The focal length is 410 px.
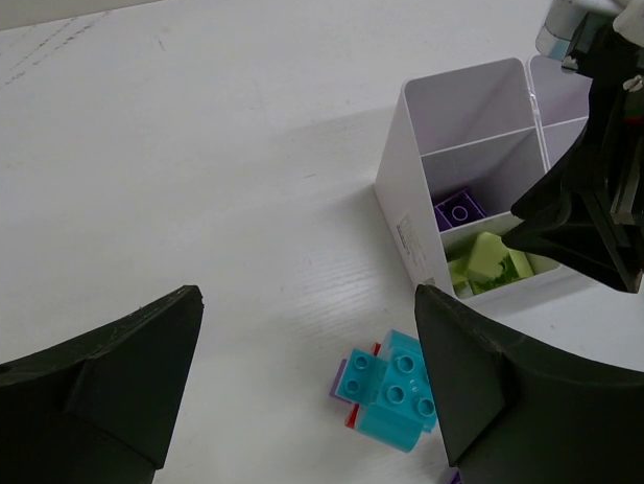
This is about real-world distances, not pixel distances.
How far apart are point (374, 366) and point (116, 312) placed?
0.223 metres

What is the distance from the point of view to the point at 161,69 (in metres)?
0.435

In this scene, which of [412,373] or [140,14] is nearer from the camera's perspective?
[412,373]

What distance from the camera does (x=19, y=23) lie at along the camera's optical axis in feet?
1.428

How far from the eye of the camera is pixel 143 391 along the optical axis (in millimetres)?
102

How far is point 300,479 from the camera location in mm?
303

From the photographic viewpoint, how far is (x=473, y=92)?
309 millimetres

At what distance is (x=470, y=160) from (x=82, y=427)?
29.7 centimetres

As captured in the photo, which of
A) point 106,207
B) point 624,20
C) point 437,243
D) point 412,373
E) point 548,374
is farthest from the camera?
point 106,207

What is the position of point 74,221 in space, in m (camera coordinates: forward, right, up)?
(0.367, -0.224, 0.019)

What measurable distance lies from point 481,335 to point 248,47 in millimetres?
445

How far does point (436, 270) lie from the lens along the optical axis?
1.001 feet

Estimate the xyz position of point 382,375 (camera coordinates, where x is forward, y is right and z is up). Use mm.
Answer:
(211, 31, -69)

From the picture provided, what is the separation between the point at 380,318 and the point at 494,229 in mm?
118

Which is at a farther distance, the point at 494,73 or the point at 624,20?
the point at 494,73

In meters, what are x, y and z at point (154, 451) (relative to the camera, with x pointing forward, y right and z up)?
(0.108, -0.045, -0.056)

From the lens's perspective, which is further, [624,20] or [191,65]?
[191,65]

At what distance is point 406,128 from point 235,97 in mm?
220

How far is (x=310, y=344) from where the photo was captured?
0.340 meters

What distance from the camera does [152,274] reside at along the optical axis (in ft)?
1.160

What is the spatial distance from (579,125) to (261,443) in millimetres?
344

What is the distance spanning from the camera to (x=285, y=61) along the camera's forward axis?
449 mm

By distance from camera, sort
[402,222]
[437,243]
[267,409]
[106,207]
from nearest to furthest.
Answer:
[437,243] → [267,409] → [402,222] → [106,207]
